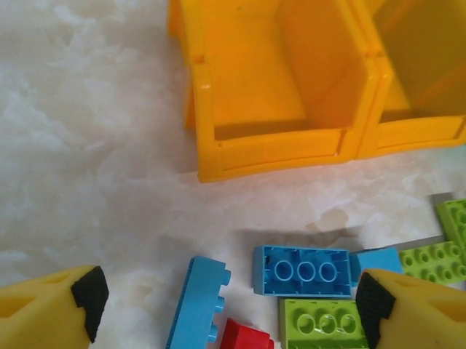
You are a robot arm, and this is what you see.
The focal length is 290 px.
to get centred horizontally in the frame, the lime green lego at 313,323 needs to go left.
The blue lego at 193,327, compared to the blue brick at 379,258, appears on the left side in the image.
